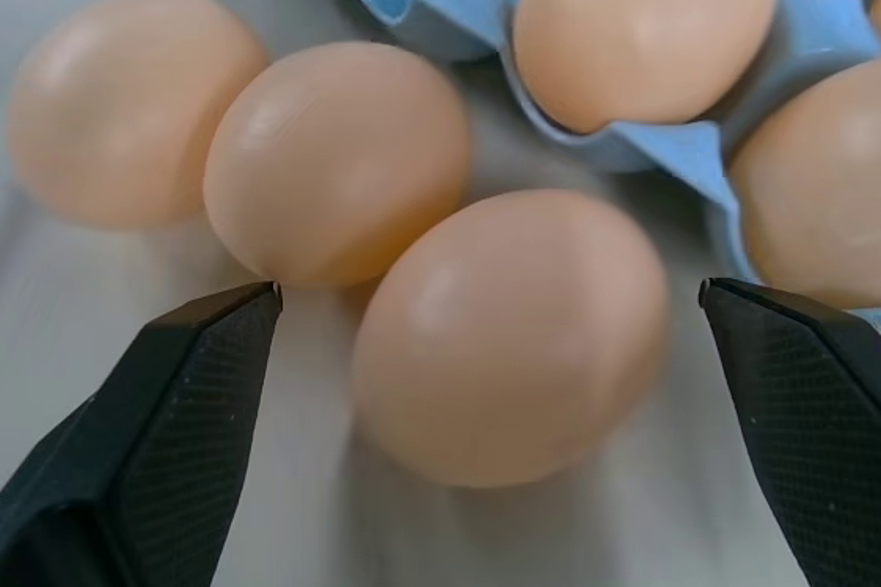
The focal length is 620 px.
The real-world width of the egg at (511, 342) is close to 0.051 metres.
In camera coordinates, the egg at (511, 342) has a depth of 0.079 metres.
